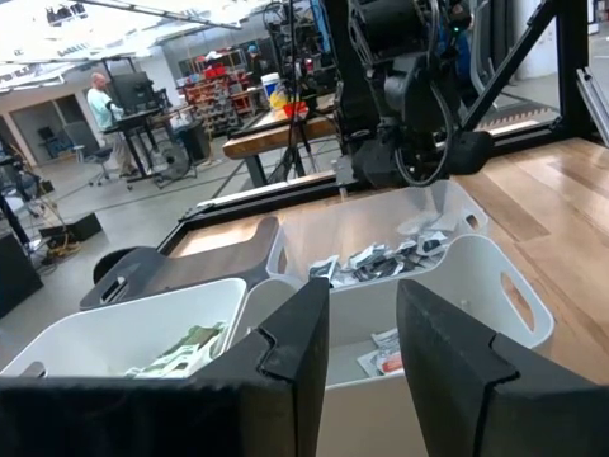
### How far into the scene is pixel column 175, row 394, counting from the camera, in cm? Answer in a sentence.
Pixel column 175, row 394 sits about 3.5cm away.

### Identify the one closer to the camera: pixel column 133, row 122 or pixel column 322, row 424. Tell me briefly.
Looks like pixel column 322, row 424.

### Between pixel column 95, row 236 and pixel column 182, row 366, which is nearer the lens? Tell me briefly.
Pixel column 182, row 366.

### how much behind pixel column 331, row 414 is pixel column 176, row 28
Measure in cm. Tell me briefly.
405.9cm more distance.

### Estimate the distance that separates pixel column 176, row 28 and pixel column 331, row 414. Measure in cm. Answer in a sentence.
It's about 477.9cm.

